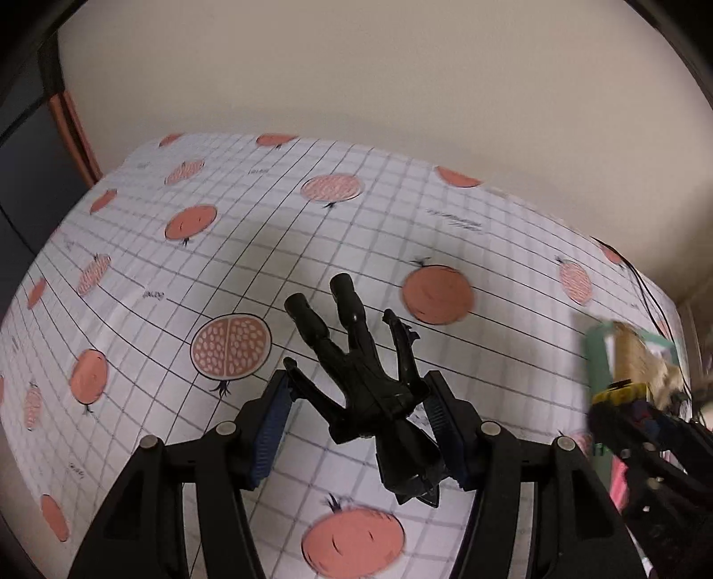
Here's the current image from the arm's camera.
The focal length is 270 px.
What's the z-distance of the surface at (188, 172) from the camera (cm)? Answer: 33.3 cm.
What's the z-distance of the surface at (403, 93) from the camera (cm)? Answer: 29.7 cm.
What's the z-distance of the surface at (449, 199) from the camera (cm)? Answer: 30.5 cm.
